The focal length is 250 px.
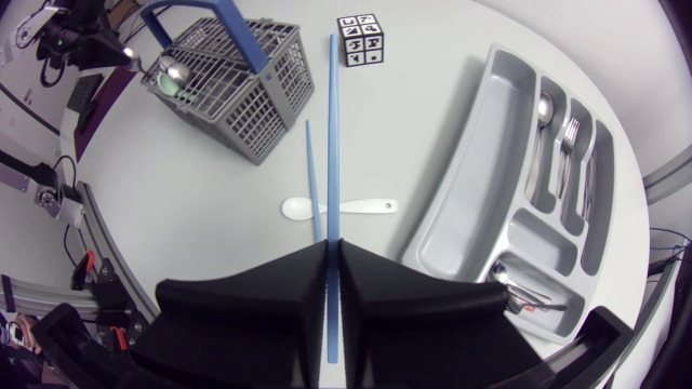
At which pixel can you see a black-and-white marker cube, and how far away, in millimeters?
(359, 40), 308 millimeters

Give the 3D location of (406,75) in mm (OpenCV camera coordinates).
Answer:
(106, -163, 339)

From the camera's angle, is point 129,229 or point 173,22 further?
point 173,22

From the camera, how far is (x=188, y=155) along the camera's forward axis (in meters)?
0.34

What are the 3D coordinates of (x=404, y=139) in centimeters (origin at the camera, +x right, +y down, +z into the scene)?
(8.8, -5.4, 30.3)

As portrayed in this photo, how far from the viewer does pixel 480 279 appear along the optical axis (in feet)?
0.67

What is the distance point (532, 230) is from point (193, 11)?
0.99 meters

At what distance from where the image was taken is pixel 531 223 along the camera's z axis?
0.22 meters

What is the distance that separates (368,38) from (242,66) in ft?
0.60

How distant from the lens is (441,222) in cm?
26.1

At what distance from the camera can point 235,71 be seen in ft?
0.73

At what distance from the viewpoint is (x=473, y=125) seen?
0.799ft

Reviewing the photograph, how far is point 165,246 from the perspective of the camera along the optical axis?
29.6 cm

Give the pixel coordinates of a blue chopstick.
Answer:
(332, 128)

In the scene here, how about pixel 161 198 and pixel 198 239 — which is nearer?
pixel 198 239

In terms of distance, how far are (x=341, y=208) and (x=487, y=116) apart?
24.7 centimetres

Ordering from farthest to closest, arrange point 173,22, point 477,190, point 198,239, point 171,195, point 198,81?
point 173,22 > point 171,195 > point 198,239 > point 477,190 > point 198,81

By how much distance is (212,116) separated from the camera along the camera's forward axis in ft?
0.66

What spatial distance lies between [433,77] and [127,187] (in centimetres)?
57.5

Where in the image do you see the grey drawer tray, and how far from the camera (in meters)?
(487, 152), 0.281 meters
